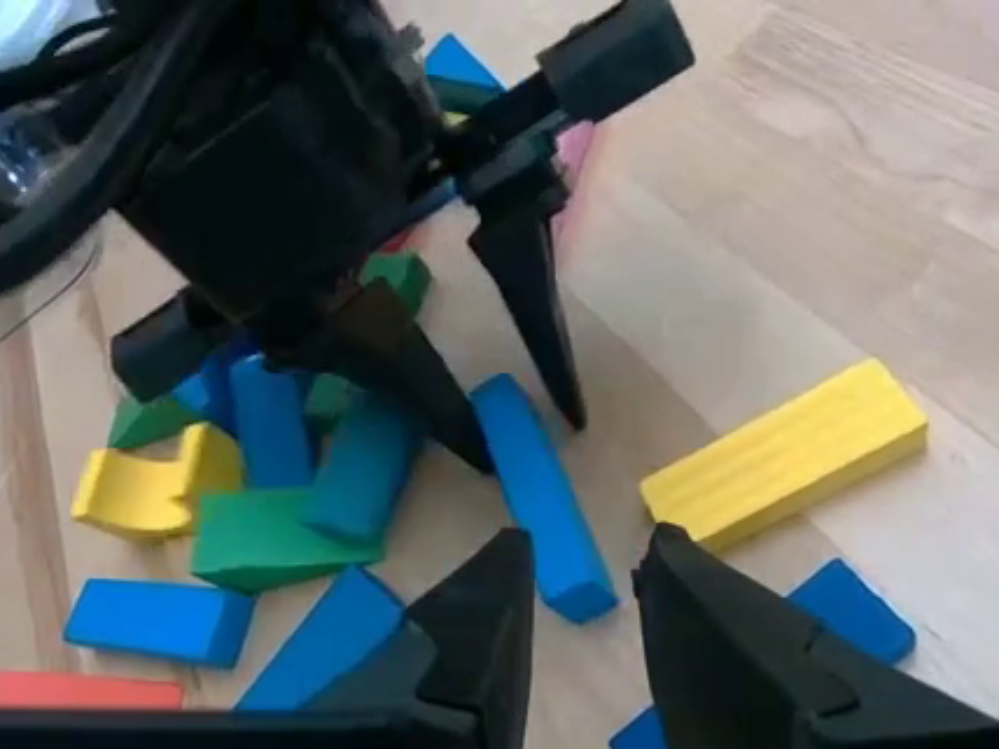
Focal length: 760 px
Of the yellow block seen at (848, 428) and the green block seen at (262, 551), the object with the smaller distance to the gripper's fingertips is the yellow block.
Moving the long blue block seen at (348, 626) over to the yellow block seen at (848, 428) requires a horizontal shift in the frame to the right.
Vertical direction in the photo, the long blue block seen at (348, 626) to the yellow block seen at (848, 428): up.
